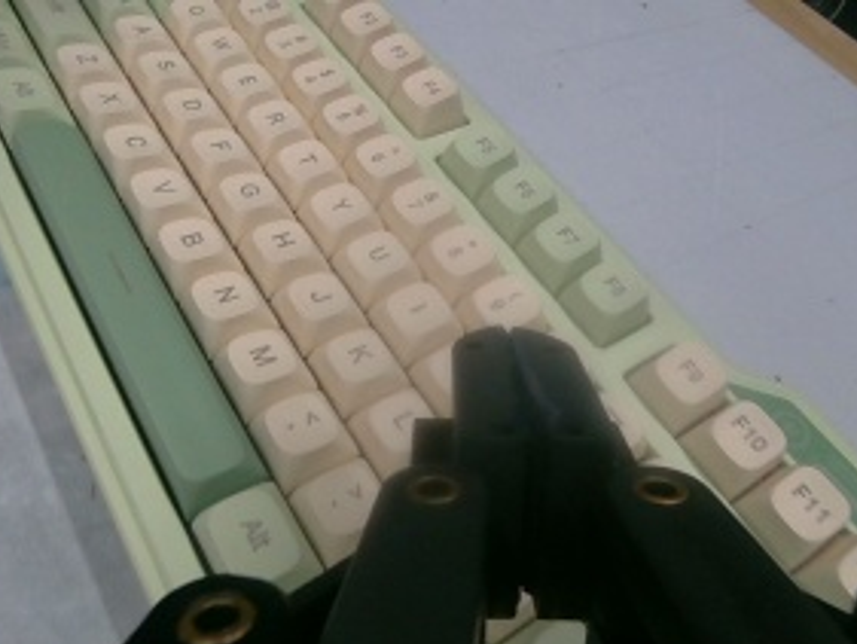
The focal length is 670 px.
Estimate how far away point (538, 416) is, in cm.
8.5
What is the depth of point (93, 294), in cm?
14.6
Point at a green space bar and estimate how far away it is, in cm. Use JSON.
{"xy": [190, 428], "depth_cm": 13.4}
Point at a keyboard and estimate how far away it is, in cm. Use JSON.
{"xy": [272, 215], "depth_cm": 17.0}
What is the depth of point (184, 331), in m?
0.15
